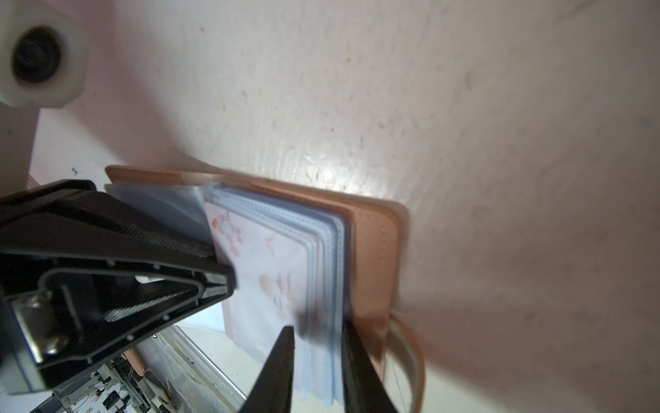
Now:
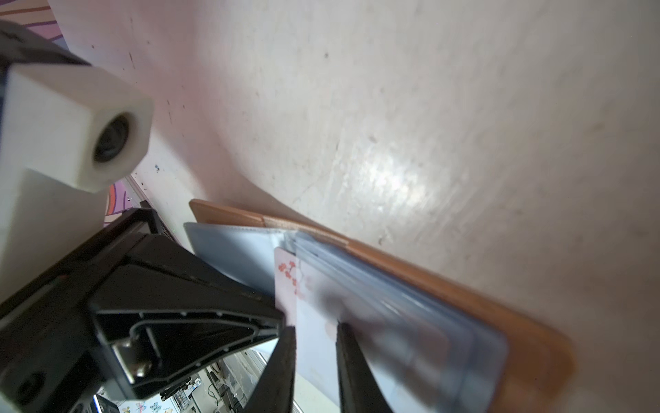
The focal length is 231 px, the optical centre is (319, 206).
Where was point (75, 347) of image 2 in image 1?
out of view
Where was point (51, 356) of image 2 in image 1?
out of view
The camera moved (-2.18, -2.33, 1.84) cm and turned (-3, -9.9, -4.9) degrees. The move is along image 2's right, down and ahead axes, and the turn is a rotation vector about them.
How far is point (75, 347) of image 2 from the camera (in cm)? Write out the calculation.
Same point in image 1: out of view, so can't triangulate
Estimated depth ≈ 9.3 cm
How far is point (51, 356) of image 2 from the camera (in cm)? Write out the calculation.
Same point in image 1: out of view, so can't triangulate
Estimated depth ≈ 8.3 cm
